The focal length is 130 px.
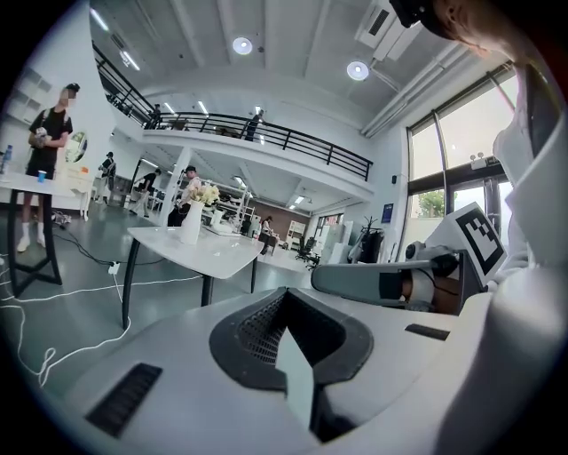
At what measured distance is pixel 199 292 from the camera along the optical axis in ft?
4.290

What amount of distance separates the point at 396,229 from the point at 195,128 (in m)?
6.152

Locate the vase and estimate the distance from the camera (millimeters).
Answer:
(192,223), 641 millimeters

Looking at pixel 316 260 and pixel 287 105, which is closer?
pixel 287 105

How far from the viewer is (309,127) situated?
366.7cm

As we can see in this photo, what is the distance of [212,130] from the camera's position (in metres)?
3.377

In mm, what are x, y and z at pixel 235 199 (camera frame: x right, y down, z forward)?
(-1298, -626, 3342)

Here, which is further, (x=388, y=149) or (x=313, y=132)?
(x=313, y=132)

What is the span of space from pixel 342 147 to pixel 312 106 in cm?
180.2

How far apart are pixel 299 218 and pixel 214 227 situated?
6.110 m

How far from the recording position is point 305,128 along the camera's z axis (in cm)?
365.6

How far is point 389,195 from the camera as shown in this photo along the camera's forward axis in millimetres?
2730

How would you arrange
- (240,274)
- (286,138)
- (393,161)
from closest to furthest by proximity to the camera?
(240,274), (393,161), (286,138)

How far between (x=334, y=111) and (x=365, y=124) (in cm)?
119.1

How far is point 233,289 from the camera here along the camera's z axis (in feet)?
5.583

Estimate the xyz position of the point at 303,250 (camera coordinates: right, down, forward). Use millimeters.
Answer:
(875, 1266, 6259)

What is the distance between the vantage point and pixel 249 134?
11.640 ft

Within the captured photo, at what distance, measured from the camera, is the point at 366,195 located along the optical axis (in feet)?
11.269
